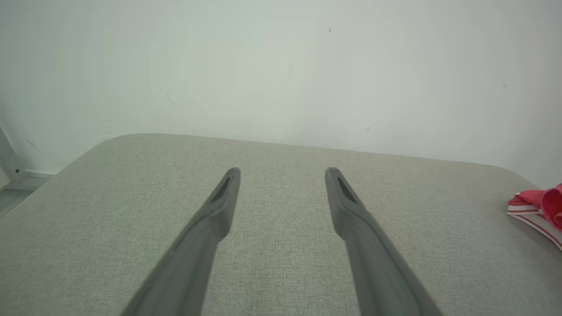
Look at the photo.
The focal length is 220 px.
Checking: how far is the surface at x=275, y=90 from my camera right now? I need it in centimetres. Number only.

58.0

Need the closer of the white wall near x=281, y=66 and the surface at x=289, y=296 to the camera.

surface at x=289, y=296

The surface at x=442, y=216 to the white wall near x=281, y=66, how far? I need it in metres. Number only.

0.465

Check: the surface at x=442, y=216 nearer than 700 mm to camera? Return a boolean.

true

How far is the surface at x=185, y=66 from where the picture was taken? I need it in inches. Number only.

21.3

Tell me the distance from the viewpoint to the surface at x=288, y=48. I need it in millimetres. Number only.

531

